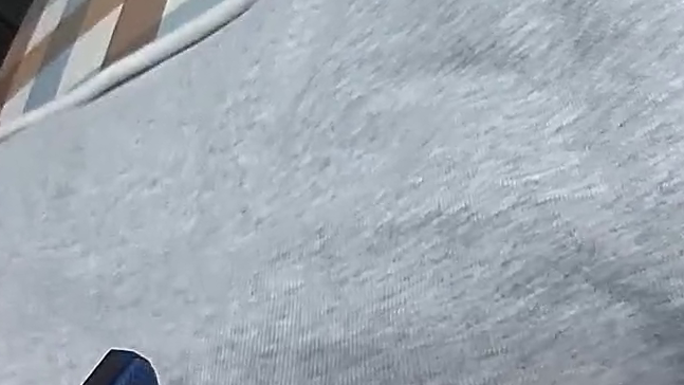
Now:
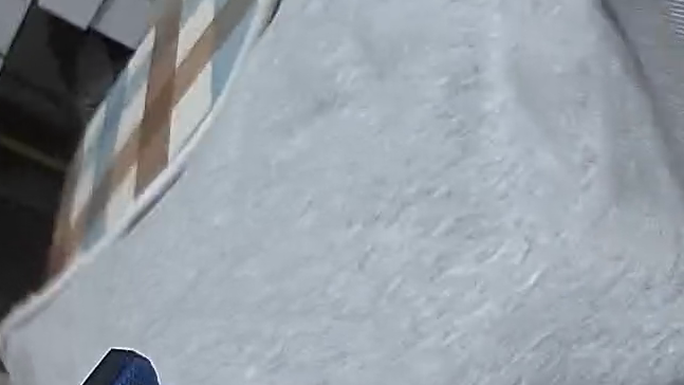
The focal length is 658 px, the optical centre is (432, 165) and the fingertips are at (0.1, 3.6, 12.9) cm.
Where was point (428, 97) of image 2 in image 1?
[633, 110]
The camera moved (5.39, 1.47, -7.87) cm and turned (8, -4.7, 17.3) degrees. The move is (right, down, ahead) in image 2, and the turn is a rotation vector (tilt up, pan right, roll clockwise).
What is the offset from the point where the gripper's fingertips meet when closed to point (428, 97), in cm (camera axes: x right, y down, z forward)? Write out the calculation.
Same point in image 1: (633, 110)
Lens distortion: small
With the camera's turn undone = (633, 110) rotated by (-8, 4.7, -17.3) degrees = (679, 134)
Parallax in x = 679 - 428 = 251 px
Pixels from centre = 679 - 432 = 247 px
Depth = (focal length × move right - pixels from centre × move ahead) / parallax = (658 × 5.39 - 247 × (-7.87)) / 251 = (3546.62 - (-1943.89)) / 251 = 5490.51 / 251 = 21.9 cm
Right of the camera = (x - centre x) × depth / focal length = (428 - 432) × 21.9 / 658 = -0.1 cm
Down from the camera = (y - centre y) × depth / focal length = (97 - 165) × 21.9 / 658 = -2.3 cm
Offset = (right, down, depth) - fingertips = (-0.1, -2.3, 21.9) - (0.1, 3.6, 12.9) = (-0.2, -5.9, 9.0) cm
Would closing now pinch that exact spot? no
